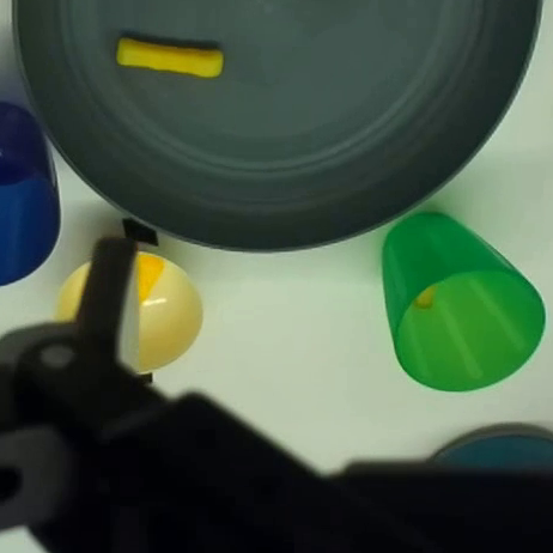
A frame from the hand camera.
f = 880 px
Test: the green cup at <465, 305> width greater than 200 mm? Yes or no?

no

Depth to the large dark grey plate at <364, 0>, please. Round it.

45 cm

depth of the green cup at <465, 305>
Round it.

51 cm

